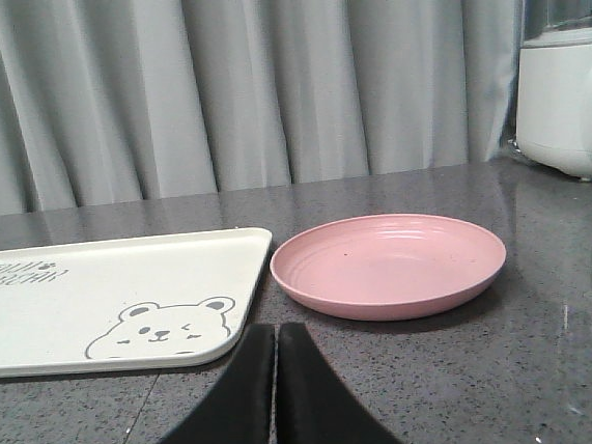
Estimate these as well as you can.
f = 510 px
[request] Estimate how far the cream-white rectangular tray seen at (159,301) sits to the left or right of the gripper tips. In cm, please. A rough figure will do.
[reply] left: 10 cm
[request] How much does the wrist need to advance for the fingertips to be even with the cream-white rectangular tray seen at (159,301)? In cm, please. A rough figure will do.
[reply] 32 cm
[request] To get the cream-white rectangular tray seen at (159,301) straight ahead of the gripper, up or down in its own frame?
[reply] down
